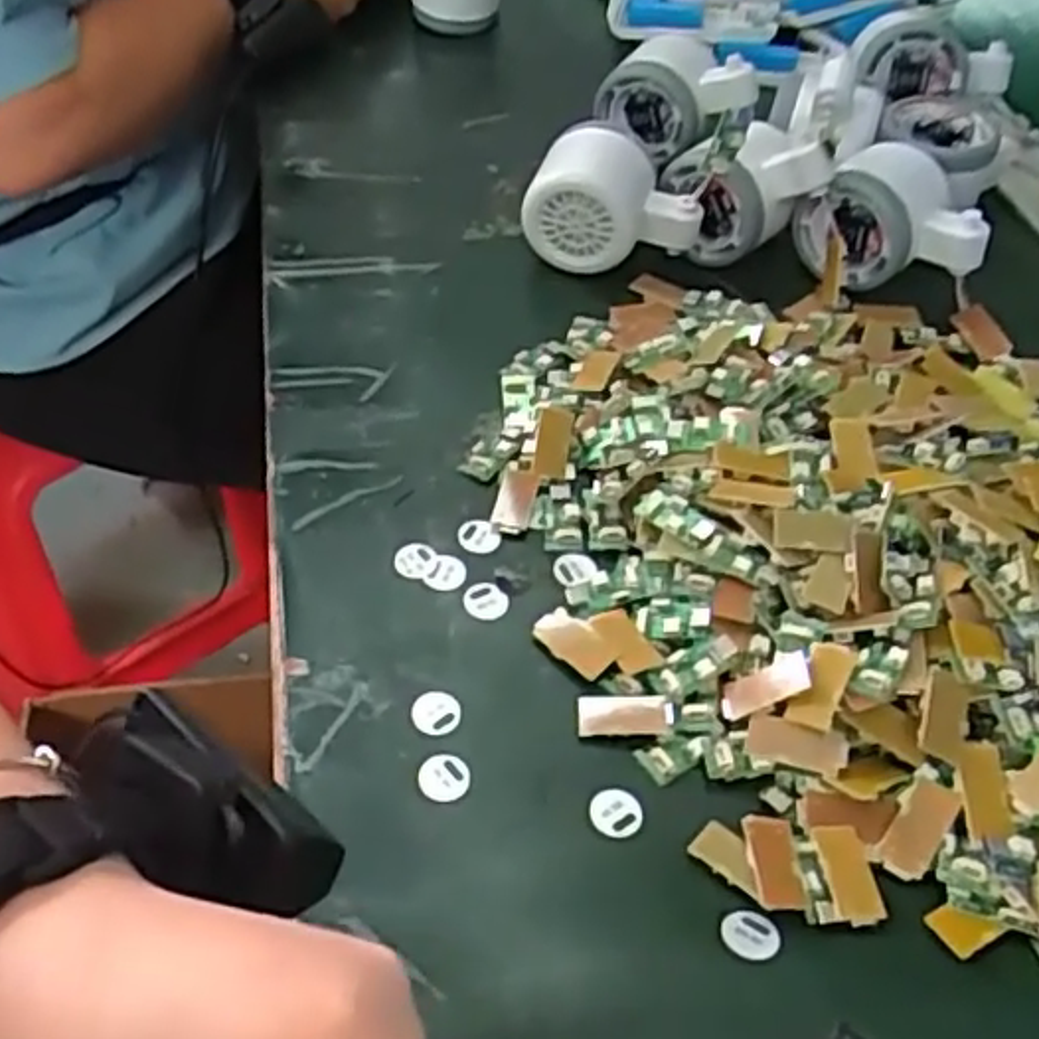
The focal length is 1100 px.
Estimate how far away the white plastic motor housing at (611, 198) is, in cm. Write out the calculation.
Edge pixels: (520, 209), (703, 209)
Actual size ≈ 9.1 cm
Size in the image = 703 - 520 = 183 px
Distance from the camera = focal length × actual size / size in the image = 1100 × 9.1 / 183 = 54.7 cm
